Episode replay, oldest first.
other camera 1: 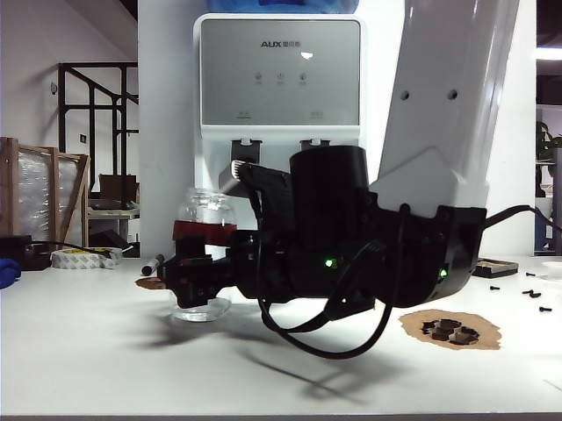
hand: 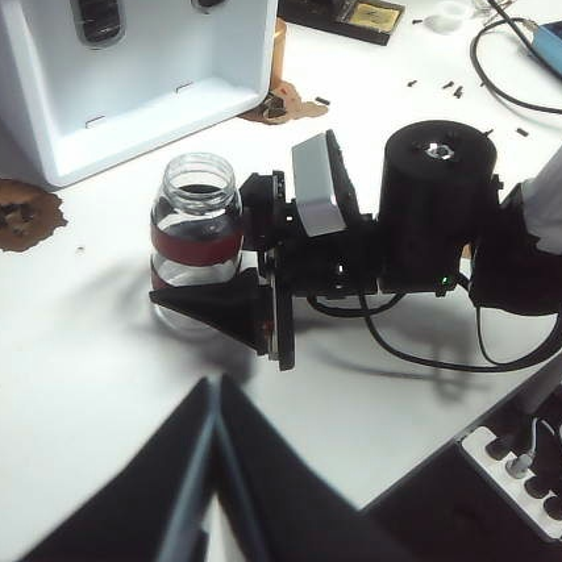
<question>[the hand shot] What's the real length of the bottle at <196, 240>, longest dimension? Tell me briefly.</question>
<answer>My estimate is 0.085 m.</answer>
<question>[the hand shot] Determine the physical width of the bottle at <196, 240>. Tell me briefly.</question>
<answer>It's about 0.055 m across.</answer>
